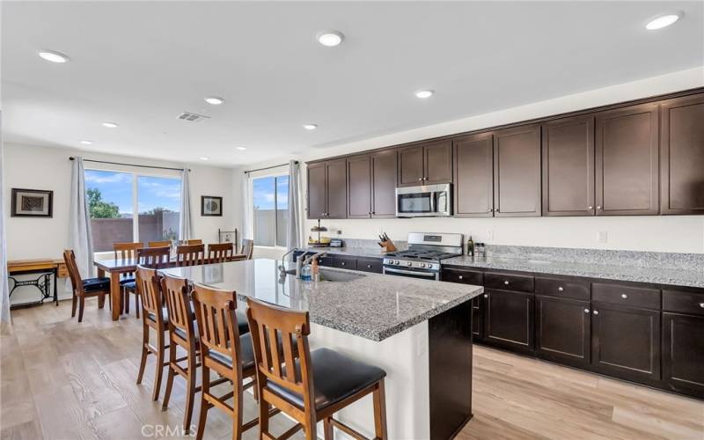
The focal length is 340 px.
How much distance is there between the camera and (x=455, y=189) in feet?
13.0

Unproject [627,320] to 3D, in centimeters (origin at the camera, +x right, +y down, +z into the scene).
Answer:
(218, 80, 266)

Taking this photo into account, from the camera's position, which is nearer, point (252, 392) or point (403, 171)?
point (252, 392)

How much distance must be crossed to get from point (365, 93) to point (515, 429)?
293cm

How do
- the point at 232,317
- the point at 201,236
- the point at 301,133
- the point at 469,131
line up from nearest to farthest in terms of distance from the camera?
the point at 232,317
the point at 469,131
the point at 301,133
the point at 201,236

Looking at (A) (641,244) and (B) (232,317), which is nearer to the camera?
(B) (232,317)

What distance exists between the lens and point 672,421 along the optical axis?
7.34 ft

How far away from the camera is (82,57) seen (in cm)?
246

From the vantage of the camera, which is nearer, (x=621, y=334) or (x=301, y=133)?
(x=621, y=334)

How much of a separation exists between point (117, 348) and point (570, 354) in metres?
4.41

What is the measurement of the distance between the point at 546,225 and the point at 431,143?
158 cm

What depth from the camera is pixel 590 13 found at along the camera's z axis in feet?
6.54

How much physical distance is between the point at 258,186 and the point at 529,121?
5662 mm

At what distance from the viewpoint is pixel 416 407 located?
166 centimetres

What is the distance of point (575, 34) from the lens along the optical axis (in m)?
2.22

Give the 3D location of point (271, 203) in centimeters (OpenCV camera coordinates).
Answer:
(-173, -35, 722)

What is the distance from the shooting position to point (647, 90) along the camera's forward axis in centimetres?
295

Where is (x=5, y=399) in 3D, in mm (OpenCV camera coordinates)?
(-2614, 1352, 2541)

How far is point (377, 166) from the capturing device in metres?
4.75

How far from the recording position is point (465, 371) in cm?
210

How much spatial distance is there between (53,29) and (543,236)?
4.38 meters

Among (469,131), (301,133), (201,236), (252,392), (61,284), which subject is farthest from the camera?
(201,236)

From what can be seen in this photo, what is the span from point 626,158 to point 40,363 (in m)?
5.61
